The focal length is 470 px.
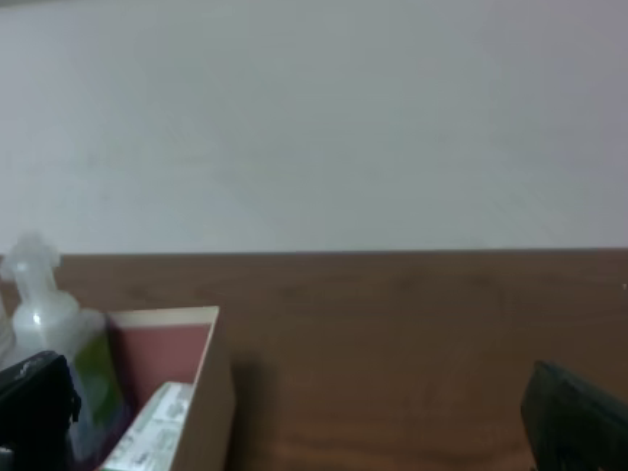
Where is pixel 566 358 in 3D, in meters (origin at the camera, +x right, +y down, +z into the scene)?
(0.217, 0.106, 0.416)

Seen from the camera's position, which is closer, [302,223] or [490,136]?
[490,136]

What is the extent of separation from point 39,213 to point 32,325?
47.3 cm

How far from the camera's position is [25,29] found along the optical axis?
579 millimetres

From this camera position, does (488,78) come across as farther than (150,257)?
No

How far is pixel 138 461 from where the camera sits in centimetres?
30.2

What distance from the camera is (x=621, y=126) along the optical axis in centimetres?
53.4

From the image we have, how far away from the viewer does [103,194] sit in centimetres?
66.0

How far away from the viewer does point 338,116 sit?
569 millimetres

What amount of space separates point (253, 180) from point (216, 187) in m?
0.05

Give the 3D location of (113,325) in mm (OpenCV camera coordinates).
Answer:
(-156, 70, 361)

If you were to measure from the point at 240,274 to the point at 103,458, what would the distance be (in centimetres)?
29.4

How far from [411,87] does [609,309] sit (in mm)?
310

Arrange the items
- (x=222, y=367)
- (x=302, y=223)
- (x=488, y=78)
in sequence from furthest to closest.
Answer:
(x=302, y=223)
(x=488, y=78)
(x=222, y=367)

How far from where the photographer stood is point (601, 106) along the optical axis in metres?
0.53

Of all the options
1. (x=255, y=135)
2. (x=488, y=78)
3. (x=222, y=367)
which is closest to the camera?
(x=222, y=367)

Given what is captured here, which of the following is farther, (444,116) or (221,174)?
(221,174)

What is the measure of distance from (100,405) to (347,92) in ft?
1.36

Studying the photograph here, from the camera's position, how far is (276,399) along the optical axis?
0.39 meters

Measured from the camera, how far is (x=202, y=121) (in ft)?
1.95

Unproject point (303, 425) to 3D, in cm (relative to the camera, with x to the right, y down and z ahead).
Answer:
(-0.8, 14.6, 36.6)

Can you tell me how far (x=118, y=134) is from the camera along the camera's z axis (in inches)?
24.36

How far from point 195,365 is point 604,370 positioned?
33.5cm
